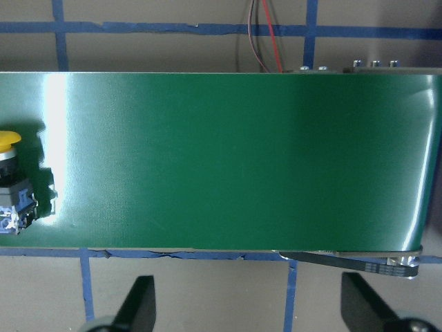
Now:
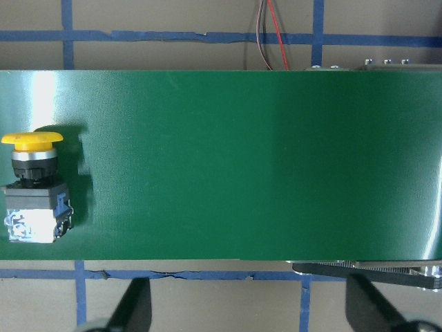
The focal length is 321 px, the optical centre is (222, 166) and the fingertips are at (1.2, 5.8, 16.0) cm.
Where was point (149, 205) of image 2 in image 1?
[140, 199]
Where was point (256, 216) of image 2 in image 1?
[245, 210]
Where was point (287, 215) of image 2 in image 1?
[275, 209]
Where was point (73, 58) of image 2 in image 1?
[66, 50]
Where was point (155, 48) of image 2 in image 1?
[147, 40]
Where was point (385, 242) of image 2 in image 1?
[366, 235]
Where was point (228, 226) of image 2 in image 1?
[217, 219]
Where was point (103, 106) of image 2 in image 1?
[97, 107]
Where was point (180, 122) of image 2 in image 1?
[172, 122]
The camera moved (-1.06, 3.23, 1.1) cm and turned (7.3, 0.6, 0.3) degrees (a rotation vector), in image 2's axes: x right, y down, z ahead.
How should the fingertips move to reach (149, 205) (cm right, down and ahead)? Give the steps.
Same point in image 1: (140, 199)
Lens distortion: small
Corrected for the turn = (140, 199) rotated by (-7.3, -0.6, -0.3) degrees = (135, 242)
Parallax in y = 242 - 205 = 37 px
Pixels from centre = 242 - 166 = 76 px
Depth = (focal length * move down - pixels from centre * move ahead) / parallax = (321 * 3.23 - 76 * 1.1) / 37 = (1036.83 - 83.6) / 37 = 953.23 / 37 = 25.8 cm
Right of the camera = (x - centre x) * depth / focal length = (149 - 222) * 25.8 / 321 = -5.9 cm
Down from the camera = (y - centre y) * depth / focal length = (205 - 166) * 25.8 / 321 = 3.1 cm
Offset = (right, down, depth) - fingertips = (-5.9, 3.1, 25.8) - (1.2, 5.8, 16.0) = (-7.1, -2.7, 9.8) cm
Between the fingers? no
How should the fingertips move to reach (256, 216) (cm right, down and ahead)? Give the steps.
Same point in image 1: (245, 210)
Lens distortion: small
Corrected for the turn = (245, 210) rotated by (-7.3, -0.6, -0.3) degrees = (243, 252)
Parallax in y = 252 - 216 = 36 px
Pixels from centre = 252 - 166 = 86 px
Depth = (focal length * move down - pixels from centre * move ahead) / parallax = (321 * 3.23 - 86 * 1.1) / 36 = (1036.83 - 94.6) / 36 = 942.23 / 36 = 26.2 cm
Right of the camera = (x - centre x) * depth / focal length = (256 - 222) * 26.2 / 321 = 2.8 cm
Down from the camera = (y - centre y) * depth / focal length = (216 - 166) * 26.2 / 321 = 4.1 cm
Offset = (right, down, depth) - fingertips = (2.8, 4.1, 26.2) - (1.2, 5.8, 16.0) = (1.6, -1.7, 10.2) cm
Between the fingers? no
